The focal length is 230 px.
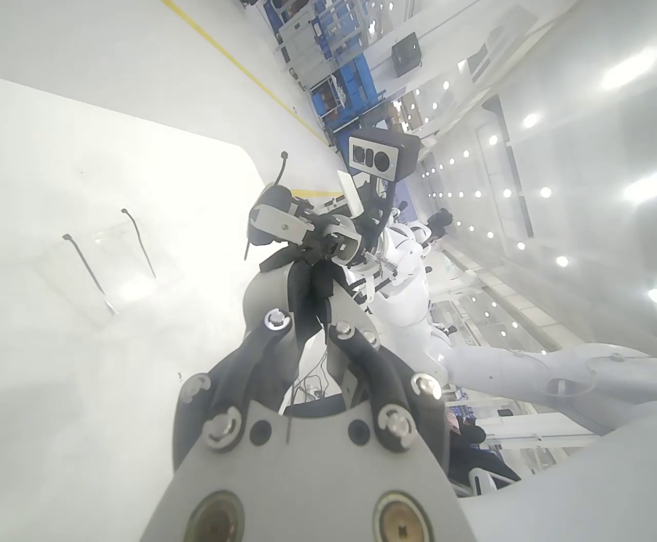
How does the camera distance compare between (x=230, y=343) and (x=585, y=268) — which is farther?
(x=585, y=268)

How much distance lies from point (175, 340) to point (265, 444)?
326 millimetres

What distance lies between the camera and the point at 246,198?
609 millimetres

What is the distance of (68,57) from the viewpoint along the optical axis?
0.997 m

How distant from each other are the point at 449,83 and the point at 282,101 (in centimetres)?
441.2

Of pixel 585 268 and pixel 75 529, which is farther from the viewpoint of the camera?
pixel 585 268

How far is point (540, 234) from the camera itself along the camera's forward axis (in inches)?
183.13

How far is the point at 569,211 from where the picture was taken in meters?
3.943

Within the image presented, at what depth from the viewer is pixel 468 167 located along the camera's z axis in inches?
234.66

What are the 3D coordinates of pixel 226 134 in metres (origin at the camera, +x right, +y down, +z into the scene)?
(-0.758, -1.146, 1.940)

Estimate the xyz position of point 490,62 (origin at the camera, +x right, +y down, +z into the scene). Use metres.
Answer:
(3.248, -3.830, 4.241)

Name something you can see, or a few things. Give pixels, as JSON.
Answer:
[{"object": "tie", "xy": [281, 170]}]

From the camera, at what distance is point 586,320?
4057mm

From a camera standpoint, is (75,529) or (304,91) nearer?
(75,529)

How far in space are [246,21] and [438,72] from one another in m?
3.829

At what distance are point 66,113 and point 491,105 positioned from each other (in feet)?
22.969

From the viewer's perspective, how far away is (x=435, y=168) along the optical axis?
6.617 m

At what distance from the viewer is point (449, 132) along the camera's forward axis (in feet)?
20.102
